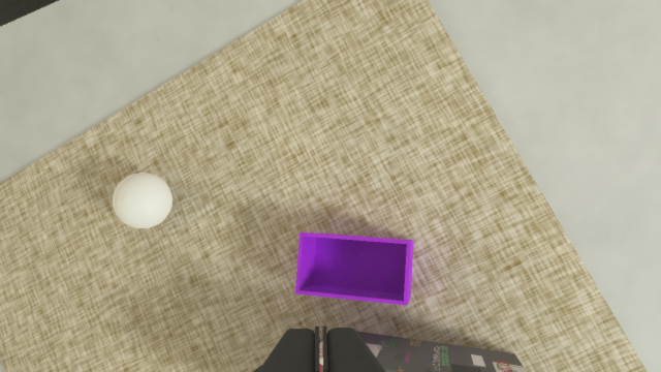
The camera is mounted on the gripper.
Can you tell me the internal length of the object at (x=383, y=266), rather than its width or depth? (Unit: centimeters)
6 centimetres.
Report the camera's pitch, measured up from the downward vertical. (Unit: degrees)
14°.
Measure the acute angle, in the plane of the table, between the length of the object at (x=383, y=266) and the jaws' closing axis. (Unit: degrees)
5°.
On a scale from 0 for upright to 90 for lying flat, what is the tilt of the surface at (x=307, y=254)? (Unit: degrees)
0°.
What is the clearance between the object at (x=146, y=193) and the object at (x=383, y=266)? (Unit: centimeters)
10 centimetres.
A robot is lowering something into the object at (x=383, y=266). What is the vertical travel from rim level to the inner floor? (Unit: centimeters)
4 centimetres.
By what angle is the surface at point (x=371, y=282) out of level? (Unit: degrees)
0°.
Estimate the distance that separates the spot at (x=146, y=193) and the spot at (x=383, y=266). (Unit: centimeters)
17 centimetres.
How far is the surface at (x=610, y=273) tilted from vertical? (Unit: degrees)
90°.
